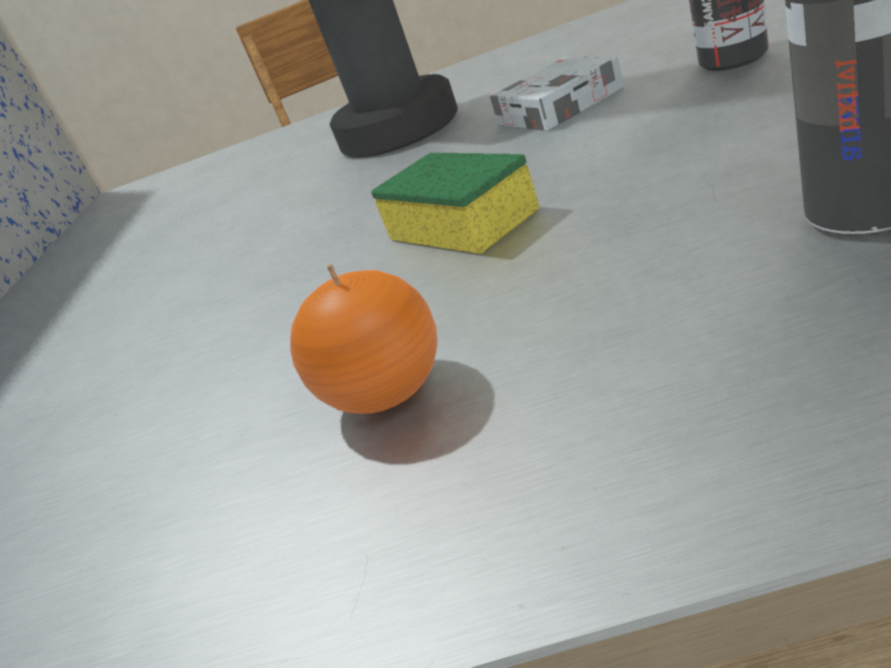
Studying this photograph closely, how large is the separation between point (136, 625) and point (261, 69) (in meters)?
2.054

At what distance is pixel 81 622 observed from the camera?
0.984 feet

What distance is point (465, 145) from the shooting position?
64.6cm

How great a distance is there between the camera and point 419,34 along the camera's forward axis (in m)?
3.789

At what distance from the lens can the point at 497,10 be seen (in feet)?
12.600

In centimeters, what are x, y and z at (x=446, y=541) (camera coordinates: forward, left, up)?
(27.2, -0.1, -7.5)

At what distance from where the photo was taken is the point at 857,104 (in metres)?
0.309

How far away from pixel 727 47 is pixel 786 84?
7.2 centimetres

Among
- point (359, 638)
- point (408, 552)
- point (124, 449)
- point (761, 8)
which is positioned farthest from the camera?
point (761, 8)

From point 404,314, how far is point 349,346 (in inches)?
1.09

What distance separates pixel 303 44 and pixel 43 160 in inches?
55.14

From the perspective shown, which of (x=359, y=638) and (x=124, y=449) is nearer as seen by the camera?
(x=359, y=638)

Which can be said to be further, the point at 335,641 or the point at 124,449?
the point at 124,449

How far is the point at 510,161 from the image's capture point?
1.517ft

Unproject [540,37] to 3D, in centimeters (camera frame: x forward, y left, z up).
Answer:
(89.3, -11.3, 35.1)

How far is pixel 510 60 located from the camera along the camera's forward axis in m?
0.845

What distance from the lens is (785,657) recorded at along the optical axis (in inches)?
40.51

